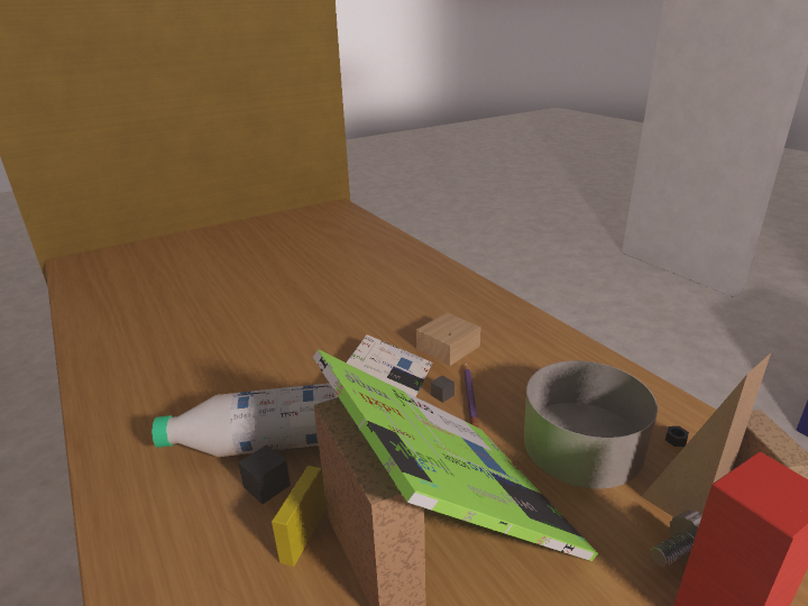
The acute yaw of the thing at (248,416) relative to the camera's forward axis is 83°.
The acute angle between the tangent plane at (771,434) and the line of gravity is 90°.
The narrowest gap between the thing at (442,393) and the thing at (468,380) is 1.4 cm.
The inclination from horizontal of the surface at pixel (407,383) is 17°.
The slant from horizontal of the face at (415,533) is 90°.
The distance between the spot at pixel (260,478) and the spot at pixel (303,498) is 6.5 cm.
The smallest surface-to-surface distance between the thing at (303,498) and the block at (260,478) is 3.6 cm.
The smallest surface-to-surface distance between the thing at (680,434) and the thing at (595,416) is 2.6 cm.
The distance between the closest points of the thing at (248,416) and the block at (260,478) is 0.7 cm.
